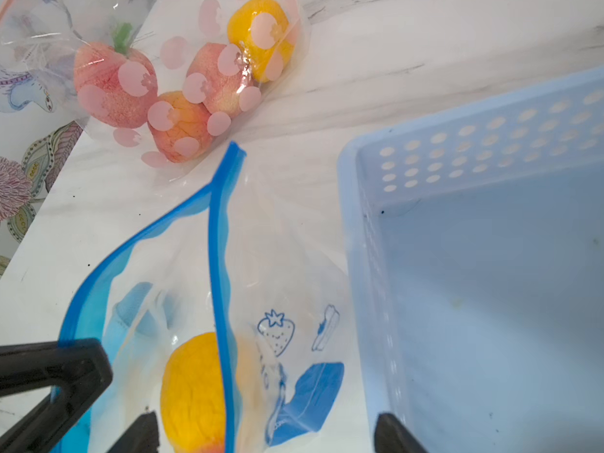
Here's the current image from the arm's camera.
Tell me whether the blue basket at (541, 212) needs to go down or up in the image to reach the peach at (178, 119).
Up.
The blue basket at (541, 212): which way does the peach have to move to get there, right or left?
Right.
Seen from the wrist camera, is moving the blue basket at (541, 212) toward the stemmed yellow fruit at (259, 24) a move to the right or to the left?
Left.
To get to the bag at (172, 46) in this view, which way must the blue basket at (541, 212) slide, left or right?
Left.
Considering the gripper fingers open to 0.1 m, is the peach too wide to fit between them?
No.
Relative to the photo, should the stemmed yellow fruit at (259, 24) be pushed down or up so it arrives at the blue basket at (541, 212)?
Down.
Is the peach down or up from the bag at (172, 46) as it appears in the image?
Down.
